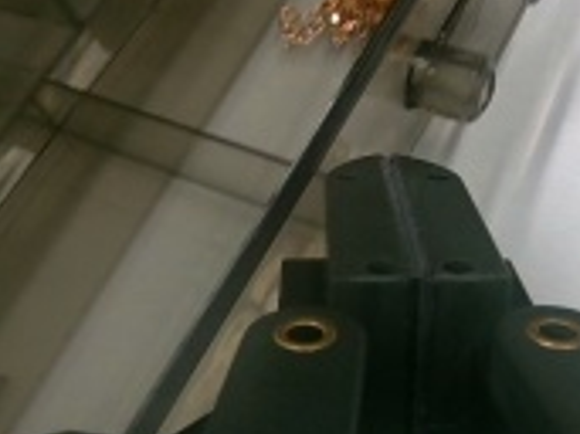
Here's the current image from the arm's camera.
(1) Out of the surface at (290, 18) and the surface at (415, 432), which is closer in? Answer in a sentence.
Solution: It looks like the surface at (415, 432) is nearer.
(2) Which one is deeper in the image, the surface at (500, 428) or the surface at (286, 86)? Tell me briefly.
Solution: Looks like the surface at (286, 86).
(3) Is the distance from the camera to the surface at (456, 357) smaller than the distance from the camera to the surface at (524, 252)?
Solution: yep
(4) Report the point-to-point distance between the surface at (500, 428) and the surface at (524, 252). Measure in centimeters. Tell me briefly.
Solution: ~4.9 centimetres
